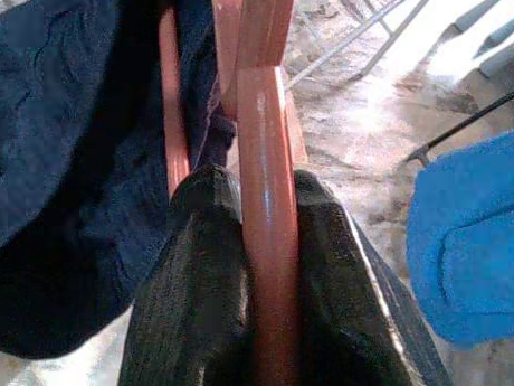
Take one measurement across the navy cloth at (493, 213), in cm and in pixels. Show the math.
Real span ≈ 37.8 cm
Edge pixels: (493, 139), (493, 338)
Span in pixels = 338 − 139 = 199 px
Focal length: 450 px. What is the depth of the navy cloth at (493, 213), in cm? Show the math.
Depth = focal length × real span / span in pixels = 450 × 37.8 / 199 = 85.5 cm
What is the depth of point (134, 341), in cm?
6.1
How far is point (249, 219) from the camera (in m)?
0.07
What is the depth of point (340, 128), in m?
1.25
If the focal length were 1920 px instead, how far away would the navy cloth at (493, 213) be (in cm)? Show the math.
Depth = focal length × real span / span in pixels = 1920 × 37.8 / 199 = 364.7 cm
